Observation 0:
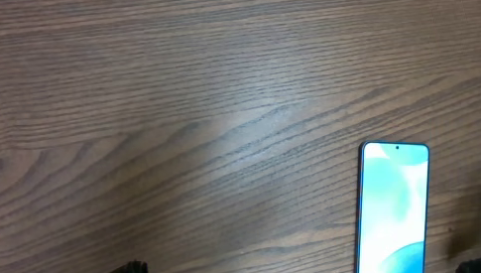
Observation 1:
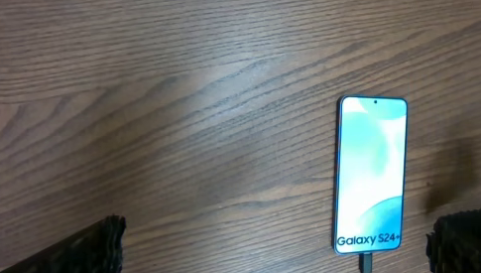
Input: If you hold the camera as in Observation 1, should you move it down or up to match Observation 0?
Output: Up.
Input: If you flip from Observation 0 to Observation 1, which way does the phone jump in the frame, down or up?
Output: Up.
